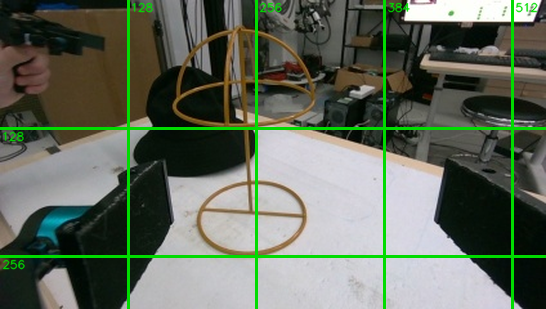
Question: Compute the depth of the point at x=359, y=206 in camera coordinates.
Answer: 0.42 metres

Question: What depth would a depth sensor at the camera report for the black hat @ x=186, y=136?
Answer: 0.51 metres

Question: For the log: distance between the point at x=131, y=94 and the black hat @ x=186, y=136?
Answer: 1.65 metres

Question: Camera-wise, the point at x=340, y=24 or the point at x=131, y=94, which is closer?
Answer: the point at x=131, y=94

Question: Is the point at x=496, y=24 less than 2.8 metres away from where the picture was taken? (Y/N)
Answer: Y

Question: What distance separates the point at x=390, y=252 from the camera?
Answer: 0.35 metres

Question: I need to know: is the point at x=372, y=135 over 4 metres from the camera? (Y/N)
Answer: N

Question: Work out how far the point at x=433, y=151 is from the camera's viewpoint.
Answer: 1.84 metres

